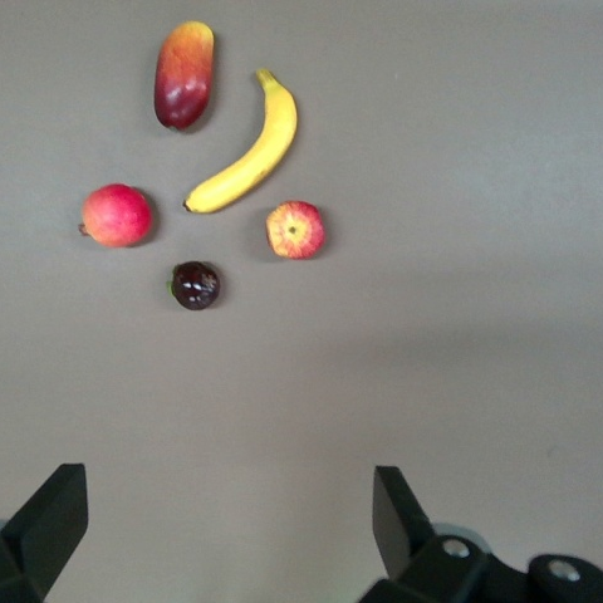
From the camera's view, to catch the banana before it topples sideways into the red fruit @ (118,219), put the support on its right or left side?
left
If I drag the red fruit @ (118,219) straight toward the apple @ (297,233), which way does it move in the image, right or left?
right
